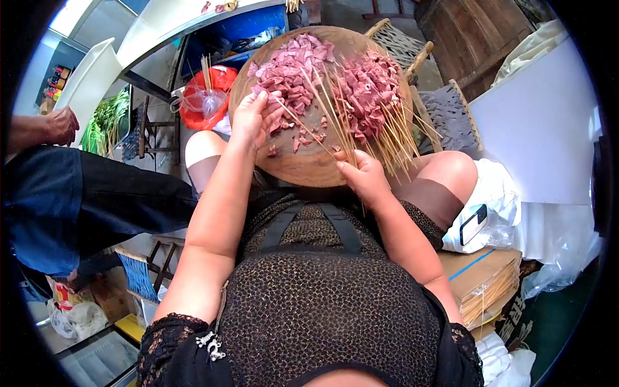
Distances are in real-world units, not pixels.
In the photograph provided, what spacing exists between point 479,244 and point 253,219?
730 millimetres

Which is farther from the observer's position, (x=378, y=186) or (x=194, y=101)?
(x=194, y=101)

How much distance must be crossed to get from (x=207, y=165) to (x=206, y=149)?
35mm

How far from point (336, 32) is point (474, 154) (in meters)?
0.61

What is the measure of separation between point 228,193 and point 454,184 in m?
0.42

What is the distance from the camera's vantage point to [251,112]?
0.34 metres

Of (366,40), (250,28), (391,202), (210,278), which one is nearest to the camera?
(210,278)

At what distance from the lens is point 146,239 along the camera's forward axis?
821 millimetres

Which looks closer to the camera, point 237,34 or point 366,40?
point 366,40

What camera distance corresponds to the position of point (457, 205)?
316mm

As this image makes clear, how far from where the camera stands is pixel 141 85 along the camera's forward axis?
58.2cm

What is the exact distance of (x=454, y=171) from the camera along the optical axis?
313mm

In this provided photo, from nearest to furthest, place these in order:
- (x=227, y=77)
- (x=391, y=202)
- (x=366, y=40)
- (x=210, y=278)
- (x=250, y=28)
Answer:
(x=210, y=278)
(x=391, y=202)
(x=366, y=40)
(x=227, y=77)
(x=250, y=28)

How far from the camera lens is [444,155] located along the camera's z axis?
354 millimetres

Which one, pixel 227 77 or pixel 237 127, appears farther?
pixel 227 77

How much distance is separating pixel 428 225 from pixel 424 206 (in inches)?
1.57

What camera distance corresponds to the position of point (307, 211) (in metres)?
0.39

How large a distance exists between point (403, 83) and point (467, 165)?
0.26 metres

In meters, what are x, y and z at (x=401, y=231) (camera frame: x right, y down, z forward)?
(0.166, 0.077, 0.313)

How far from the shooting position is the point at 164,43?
33.3 cm

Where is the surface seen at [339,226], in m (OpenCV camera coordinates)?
(0.056, 0.068, 0.331)

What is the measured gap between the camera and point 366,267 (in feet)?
0.72

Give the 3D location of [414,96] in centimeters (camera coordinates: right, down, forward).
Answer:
(35.2, -29.7, 52.8)
